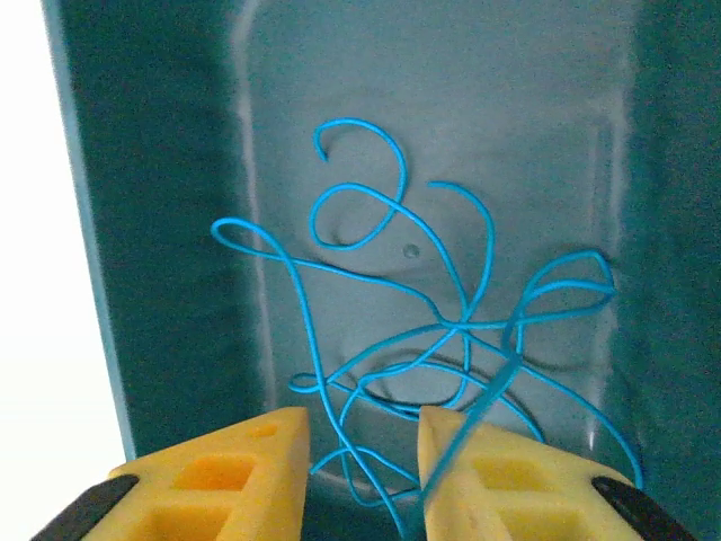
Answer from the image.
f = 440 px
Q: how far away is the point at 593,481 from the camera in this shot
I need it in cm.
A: 6 centimetres
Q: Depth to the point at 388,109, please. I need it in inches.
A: 6 inches
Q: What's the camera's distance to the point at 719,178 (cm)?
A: 9 centimetres
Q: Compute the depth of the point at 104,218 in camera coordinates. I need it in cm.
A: 13 centimetres
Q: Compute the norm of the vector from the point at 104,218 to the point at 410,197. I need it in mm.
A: 95 millimetres
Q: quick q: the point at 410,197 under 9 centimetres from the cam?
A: no
